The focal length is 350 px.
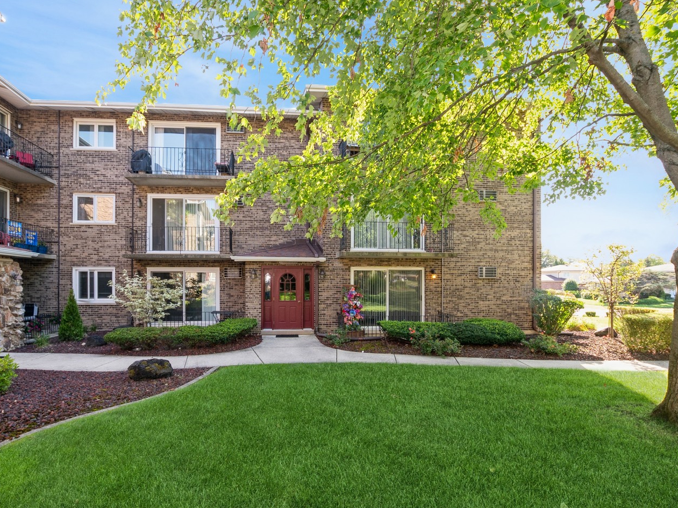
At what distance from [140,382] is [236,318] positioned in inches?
222

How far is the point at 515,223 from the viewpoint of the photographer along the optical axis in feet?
43.4

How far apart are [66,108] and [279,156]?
7517mm

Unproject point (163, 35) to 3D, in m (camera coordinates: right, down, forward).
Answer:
(-2.35, -2.91, 4.48)

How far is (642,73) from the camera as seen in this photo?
5106 millimetres

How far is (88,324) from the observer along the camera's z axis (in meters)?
11.4

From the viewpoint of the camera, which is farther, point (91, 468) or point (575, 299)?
point (575, 299)

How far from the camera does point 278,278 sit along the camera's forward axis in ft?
39.3

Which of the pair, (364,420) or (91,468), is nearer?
(91,468)

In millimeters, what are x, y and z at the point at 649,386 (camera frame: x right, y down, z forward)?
(5541, 2409, 6705)

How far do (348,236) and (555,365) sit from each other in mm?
6737

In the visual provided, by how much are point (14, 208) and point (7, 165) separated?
2371 millimetres

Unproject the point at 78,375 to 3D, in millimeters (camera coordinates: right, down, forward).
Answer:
(-5484, 2558, 6683)

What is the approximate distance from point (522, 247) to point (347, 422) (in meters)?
11.1

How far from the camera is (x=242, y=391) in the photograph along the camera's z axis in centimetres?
564

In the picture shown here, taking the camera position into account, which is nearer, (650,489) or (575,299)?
(650,489)

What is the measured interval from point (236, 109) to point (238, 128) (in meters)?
0.93

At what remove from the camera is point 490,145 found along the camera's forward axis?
6.37m

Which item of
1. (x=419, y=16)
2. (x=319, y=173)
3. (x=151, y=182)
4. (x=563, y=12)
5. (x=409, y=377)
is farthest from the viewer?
(x=151, y=182)

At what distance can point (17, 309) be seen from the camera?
31.0ft

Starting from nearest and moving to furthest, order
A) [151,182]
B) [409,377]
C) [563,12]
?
[563,12]
[409,377]
[151,182]

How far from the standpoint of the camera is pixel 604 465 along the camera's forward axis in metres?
3.79

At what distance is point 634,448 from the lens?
4236 mm
